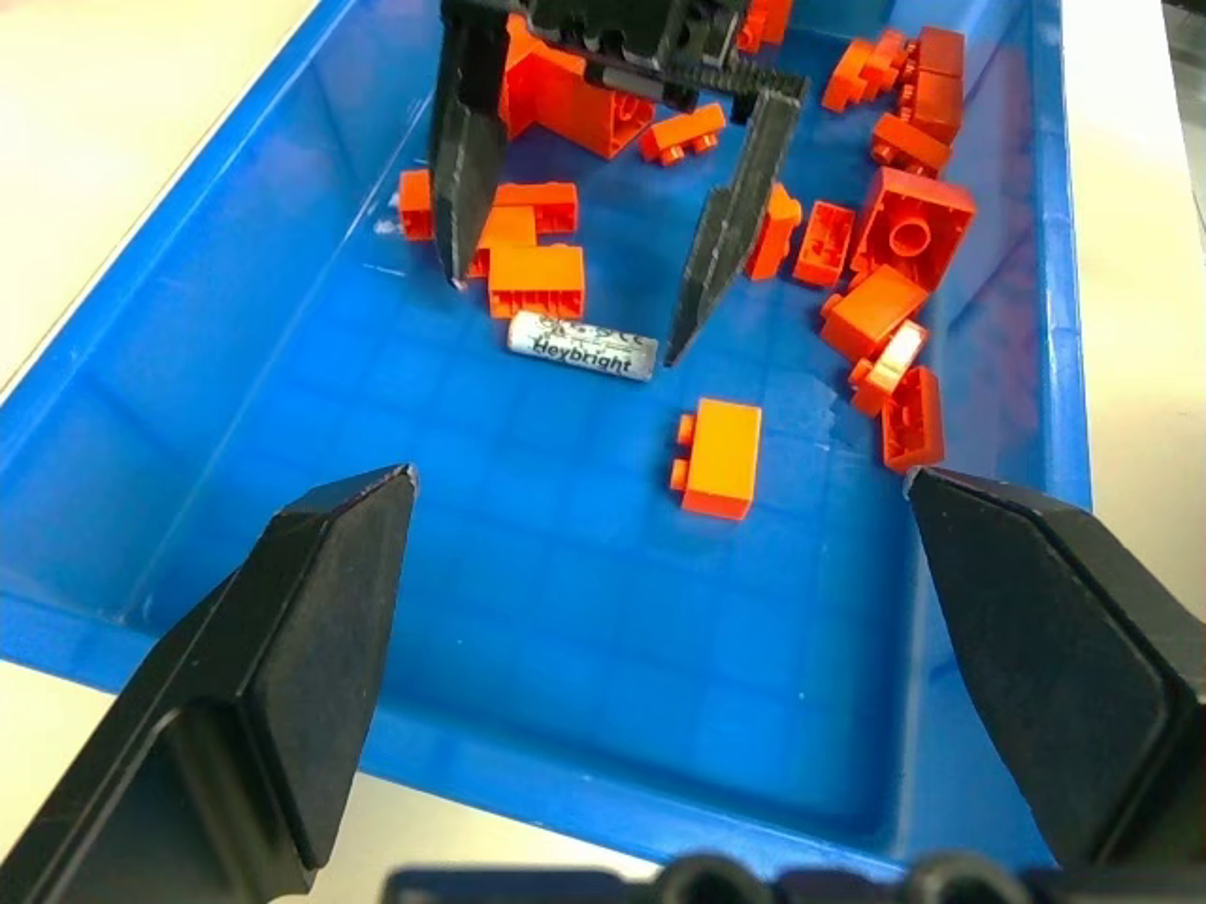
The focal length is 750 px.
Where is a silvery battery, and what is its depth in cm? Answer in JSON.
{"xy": [581, 351], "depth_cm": 22.3}
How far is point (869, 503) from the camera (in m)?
0.22
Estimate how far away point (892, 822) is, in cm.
17.3
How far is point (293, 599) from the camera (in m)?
0.07
